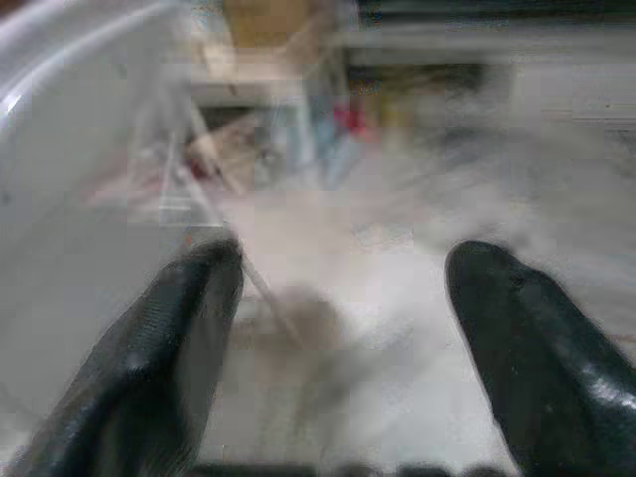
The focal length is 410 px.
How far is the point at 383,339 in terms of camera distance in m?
0.896

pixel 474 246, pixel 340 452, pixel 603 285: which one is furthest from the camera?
pixel 603 285

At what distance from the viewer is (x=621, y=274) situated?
93.7cm

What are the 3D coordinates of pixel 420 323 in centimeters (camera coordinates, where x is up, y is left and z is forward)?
(-19.5, -22.3, 91.3)

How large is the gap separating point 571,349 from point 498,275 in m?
0.019

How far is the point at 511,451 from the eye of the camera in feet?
0.248

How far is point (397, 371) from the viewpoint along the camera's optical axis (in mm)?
840

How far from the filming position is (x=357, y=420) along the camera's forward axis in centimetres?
78.7

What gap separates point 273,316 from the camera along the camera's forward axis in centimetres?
97.7

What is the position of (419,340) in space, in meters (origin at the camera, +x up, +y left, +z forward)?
(-0.226, -0.214, 0.884)

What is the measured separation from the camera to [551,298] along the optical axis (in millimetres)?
68

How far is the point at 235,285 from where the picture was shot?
9.7 centimetres

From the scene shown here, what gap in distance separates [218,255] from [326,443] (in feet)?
2.580

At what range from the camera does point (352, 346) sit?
892 millimetres

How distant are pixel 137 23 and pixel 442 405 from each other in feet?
2.556

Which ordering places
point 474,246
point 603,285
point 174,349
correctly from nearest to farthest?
point 174,349 < point 474,246 < point 603,285

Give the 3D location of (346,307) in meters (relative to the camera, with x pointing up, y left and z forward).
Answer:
(-0.169, -0.059, 0.972)

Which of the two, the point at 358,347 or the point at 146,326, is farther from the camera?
the point at 358,347

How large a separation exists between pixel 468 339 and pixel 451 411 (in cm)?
77.7

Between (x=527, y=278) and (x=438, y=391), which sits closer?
(x=527, y=278)

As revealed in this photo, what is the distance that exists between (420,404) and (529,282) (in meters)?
0.804

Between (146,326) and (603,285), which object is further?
(603,285)
